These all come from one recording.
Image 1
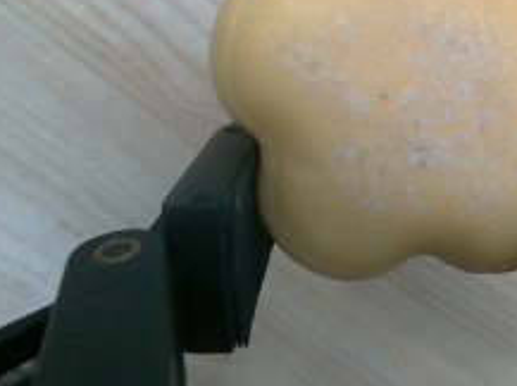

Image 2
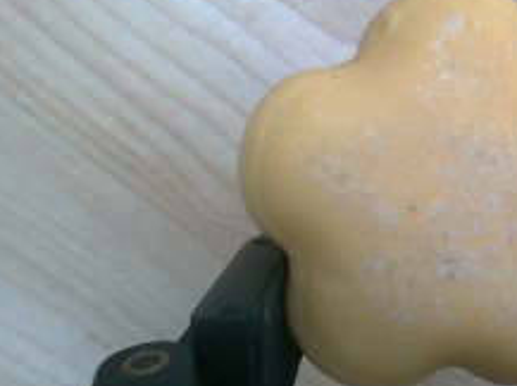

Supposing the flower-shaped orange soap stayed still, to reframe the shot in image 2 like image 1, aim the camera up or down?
Down
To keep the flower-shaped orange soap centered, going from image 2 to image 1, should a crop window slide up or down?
Up
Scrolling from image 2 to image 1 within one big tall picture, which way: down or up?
Down
